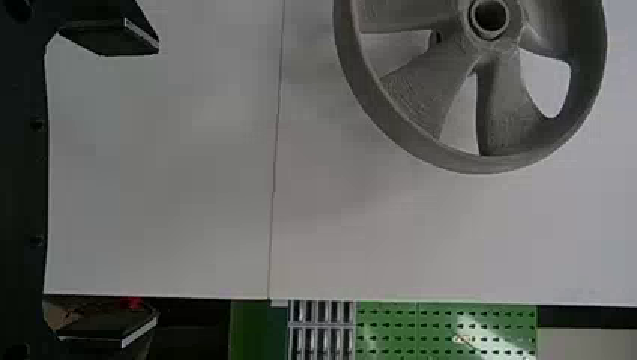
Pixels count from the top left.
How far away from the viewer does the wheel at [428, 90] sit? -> 11.9 inches.
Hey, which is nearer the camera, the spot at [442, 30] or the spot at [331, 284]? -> The spot at [442, 30].
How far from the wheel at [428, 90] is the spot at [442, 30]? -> 2.4 inches.
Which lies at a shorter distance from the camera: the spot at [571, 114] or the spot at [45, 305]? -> The spot at [571, 114].
